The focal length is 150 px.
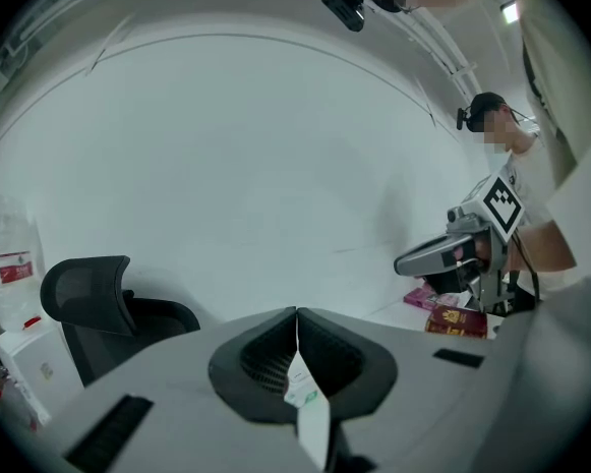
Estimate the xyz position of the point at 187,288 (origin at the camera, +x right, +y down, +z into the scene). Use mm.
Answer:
(-324, 159, 398)

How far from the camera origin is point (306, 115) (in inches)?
19.91

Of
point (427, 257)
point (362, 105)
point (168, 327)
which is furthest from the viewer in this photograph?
point (362, 105)

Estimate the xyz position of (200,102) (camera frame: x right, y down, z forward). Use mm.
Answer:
(-336, -470, 379)

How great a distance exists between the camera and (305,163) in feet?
1.670

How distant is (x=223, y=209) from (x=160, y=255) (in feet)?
0.793

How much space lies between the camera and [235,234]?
1.454ft

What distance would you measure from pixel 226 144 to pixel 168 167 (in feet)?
0.646

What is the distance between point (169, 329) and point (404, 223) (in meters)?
1.005

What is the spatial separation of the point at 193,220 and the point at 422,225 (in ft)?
3.676

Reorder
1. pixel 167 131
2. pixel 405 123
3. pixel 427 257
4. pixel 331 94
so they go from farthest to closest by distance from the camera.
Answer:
pixel 405 123, pixel 331 94, pixel 167 131, pixel 427 257

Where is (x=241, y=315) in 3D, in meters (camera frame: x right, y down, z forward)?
(-0.173, 0.257, 0.452)

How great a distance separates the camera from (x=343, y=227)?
56.4 cm

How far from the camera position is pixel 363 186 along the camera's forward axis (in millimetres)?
595

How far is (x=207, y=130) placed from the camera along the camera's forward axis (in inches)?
15.64

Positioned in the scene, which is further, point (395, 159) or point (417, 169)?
point (417, 169)

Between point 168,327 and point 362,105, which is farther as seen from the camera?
point 362,105

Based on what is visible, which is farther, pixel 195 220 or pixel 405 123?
pixel 405 123

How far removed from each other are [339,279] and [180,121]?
0.801 meters

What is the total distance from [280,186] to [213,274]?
345 millimetres

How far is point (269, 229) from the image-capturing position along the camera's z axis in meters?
0.475

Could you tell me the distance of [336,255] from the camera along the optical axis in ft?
1.824

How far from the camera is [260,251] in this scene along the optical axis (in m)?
0.469
